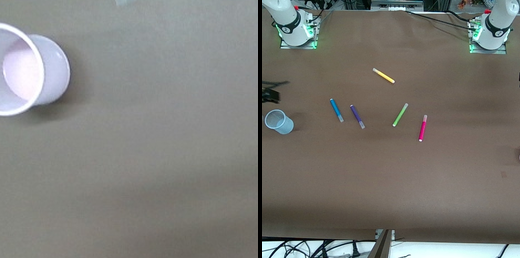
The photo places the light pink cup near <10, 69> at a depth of 22.1 inches.
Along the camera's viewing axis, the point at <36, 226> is 23.4 inches out.
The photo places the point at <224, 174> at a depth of 21.3 inches.
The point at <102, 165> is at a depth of 22.4 inches.
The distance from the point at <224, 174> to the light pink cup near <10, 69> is 11.4 inches.
